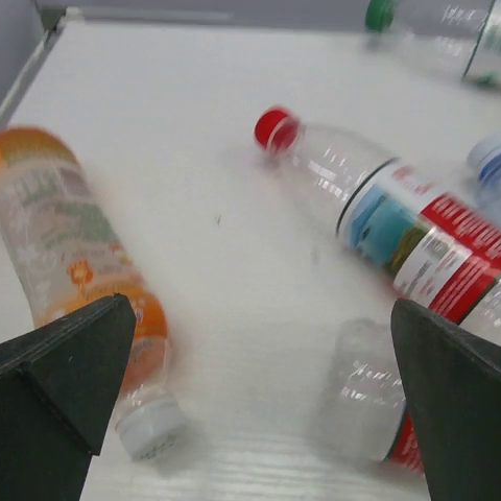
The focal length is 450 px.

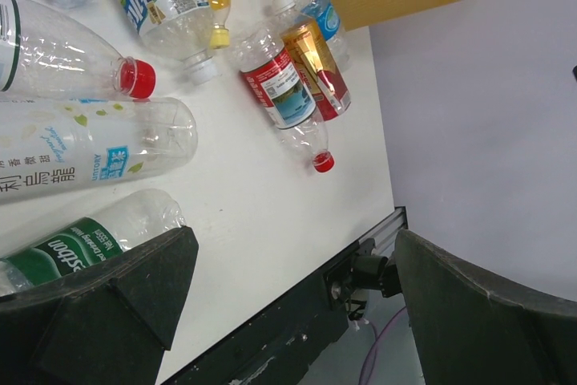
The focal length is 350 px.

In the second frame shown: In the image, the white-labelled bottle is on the left.
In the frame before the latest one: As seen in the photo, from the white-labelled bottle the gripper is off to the left.
